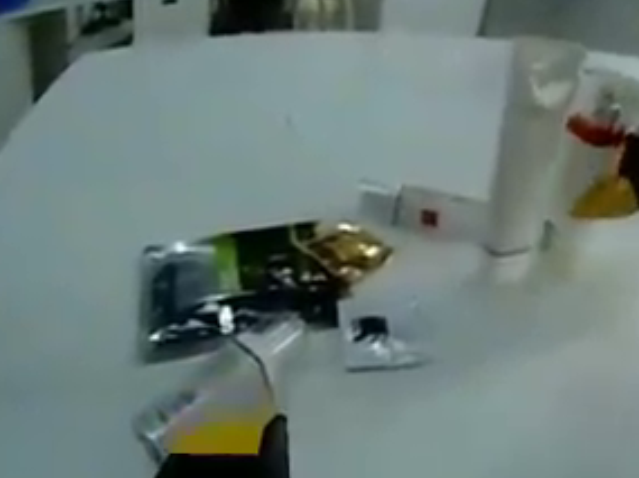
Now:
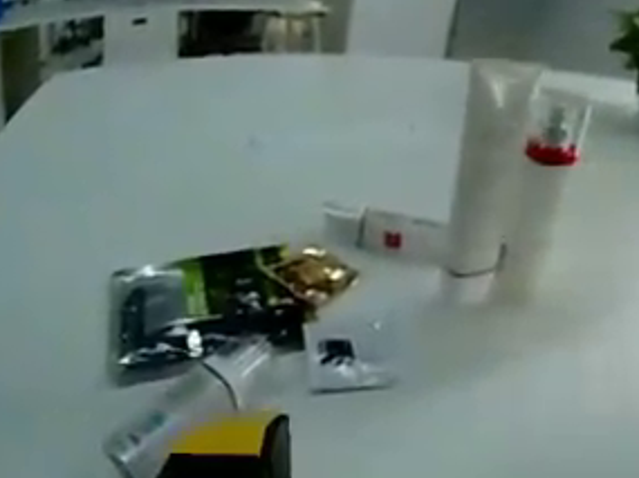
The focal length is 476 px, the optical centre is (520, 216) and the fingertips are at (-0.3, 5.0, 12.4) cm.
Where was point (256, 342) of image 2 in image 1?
[288, 319]
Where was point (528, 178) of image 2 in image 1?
[568, 157]
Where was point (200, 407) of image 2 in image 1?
[231, 385]
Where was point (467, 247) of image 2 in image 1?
[506, 226]
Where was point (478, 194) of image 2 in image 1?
[517, 172]
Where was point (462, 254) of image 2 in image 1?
[501, 233]
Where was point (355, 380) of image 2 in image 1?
[389, 358]
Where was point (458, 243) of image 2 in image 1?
[497, 221]
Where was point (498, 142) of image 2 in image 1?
[537, 121]
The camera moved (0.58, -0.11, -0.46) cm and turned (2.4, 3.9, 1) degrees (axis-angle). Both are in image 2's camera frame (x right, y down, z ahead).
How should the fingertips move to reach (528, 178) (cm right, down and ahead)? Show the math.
Same point in image 1: (568, 157)
Lens distortion: small
Corrected for the turn = (568, 157) rotated by (-2.4, -3.9, -1) degrees = (534, 177)
Parallax in x = 534 - 528 = 6 px, too small to triangulate
Depth ≈ 33.9 cm
Right of the camera = (x - centre x) × depth / focal length = (528 - 520) × 33.9 / 476 = 0.6 cm
Down from the camera = (y - centre y) × depth / focal length = (178 - 216) × 33.9 / 476 = -2.7 cm
From the fingertips = (right, down, depth) - fingertips = (0.6, -2.7, 33.9) - (-0.3, 5.0, 12.4) = (0.9, -7.7, 21.5) cm
Would the fingertips close on that exact spot? no
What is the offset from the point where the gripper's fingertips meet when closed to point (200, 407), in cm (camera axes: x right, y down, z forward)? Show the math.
Same point in image 1: (231, 385)
Lens distortion: too large to triangulate
Depth ≈ 19.2 cm
Right of the camera ≈ -16.7 cm
Down from the camera ≈ 10.0 cm
From the fingertips = (right, down, depth) - fingertips = (-16.7, 10.0, 19.2) - (-0.3, 5.0, 12.4) = (-16.4, 5.0, 6.8) cm
Would the fingertips close on that exact spot? no
